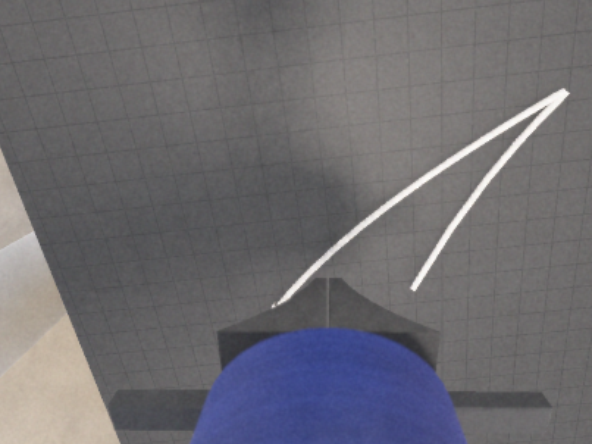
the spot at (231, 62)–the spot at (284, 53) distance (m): 0.03
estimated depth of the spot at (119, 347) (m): 0.27
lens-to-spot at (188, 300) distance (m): 0.25
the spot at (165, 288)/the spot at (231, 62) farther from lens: spot at (165, 288)
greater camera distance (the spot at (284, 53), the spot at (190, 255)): spot at (190, 255)
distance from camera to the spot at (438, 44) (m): 0.18
